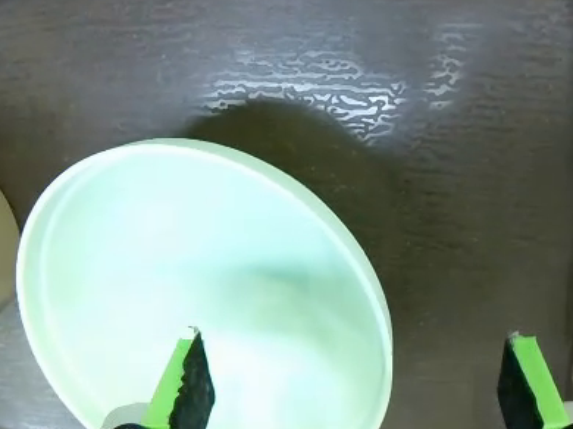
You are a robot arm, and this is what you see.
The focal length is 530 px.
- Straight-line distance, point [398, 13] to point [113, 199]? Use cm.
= 10.3
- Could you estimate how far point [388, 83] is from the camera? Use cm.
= 15.8
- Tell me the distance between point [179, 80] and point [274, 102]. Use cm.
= 3.3
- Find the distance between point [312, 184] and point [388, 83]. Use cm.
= 4.2
